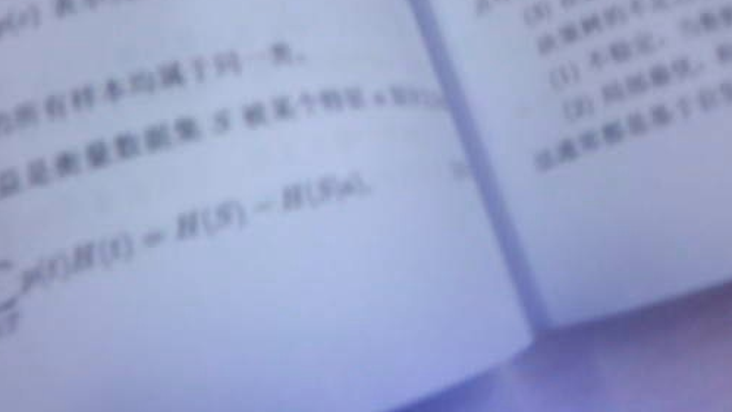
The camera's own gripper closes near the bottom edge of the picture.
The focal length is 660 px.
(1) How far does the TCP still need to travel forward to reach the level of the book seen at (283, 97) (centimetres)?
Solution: Roughly 1.5cm.
